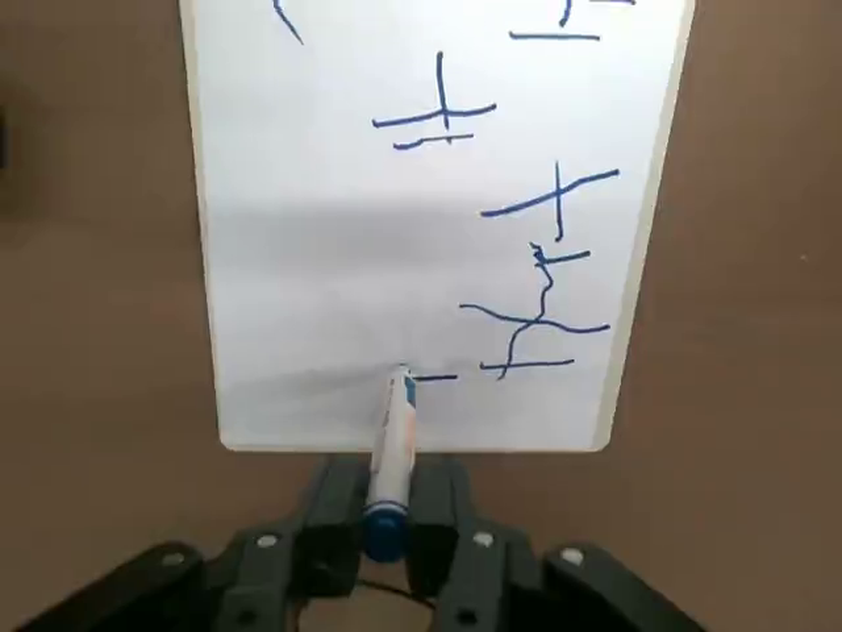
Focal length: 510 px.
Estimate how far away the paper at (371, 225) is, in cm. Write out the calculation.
Physical size ≈ 21.9 cm
Edges: (203, 225), (649, 225)
Size in the image = 649 − 203 = 446 px
Distance from the camera = focal length × physical size / size in the image = 510 × 21.9 / 446 = 25.0 cm
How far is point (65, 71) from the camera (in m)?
0.216
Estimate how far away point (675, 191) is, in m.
0.252
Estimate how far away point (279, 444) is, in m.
0.283
